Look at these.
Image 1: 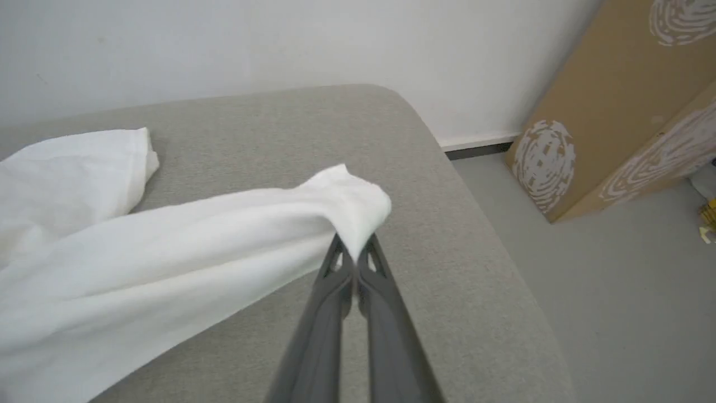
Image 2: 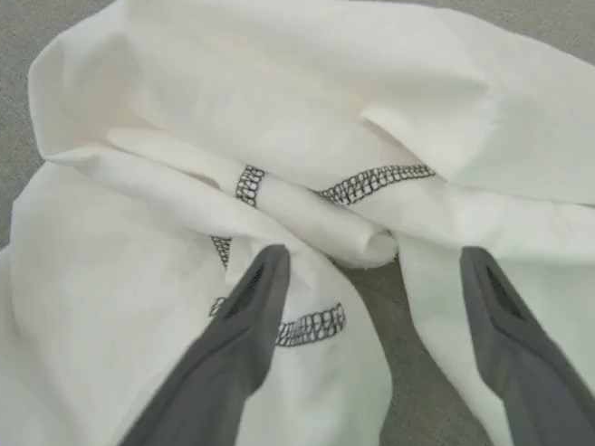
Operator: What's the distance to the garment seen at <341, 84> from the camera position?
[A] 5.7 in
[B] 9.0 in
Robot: A
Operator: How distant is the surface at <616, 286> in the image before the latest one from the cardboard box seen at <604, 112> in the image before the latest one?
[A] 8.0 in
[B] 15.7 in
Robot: B
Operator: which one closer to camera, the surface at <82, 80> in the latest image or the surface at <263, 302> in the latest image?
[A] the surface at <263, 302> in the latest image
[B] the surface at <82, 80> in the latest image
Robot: A
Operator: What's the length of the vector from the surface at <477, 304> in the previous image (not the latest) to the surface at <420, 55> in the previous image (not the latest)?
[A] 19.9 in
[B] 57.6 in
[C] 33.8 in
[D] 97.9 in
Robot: A
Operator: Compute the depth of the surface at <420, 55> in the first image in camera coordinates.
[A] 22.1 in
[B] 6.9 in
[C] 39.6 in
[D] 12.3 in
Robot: A
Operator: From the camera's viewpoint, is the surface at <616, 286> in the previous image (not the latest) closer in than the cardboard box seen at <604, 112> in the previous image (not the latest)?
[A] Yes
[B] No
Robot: B
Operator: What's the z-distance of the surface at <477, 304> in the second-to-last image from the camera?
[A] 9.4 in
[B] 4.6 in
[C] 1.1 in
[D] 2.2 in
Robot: A
